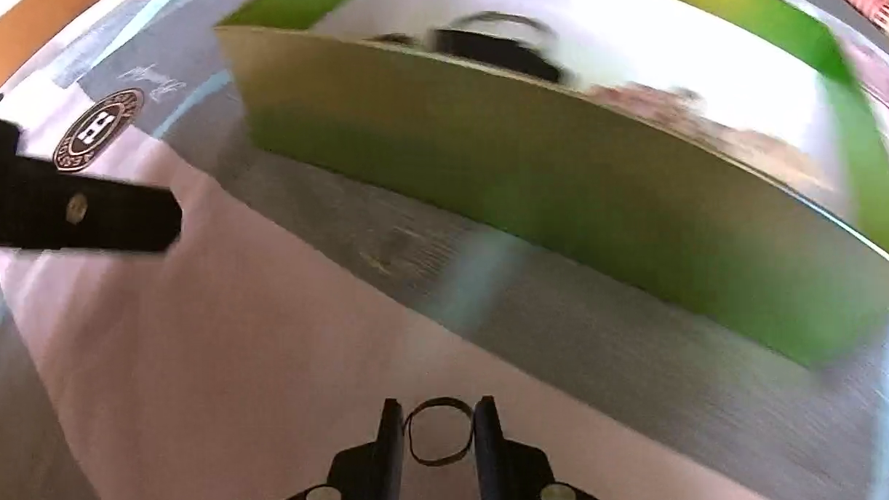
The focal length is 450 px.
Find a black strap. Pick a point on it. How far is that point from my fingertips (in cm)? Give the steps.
Where the fingertips would meet: at (444, 422), depth ≈ 12.9 cm
Black strap: at (439, 401), depth ≈ 13.9 cm
Ahead = object depth − fingertip depth = 13.9 − 12.9 = 1.0 cm
Right of the fingertips ≈ -0.2 cm
Down from the fingertips ≈ -0.4 cm
Distance = √(ahead² + right² + down²) = √(1.0² + (-0.2)² + (-0.4)²) = 1.1 cm
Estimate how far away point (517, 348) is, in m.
0.146
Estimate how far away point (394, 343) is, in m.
0.149
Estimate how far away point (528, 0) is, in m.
0.252
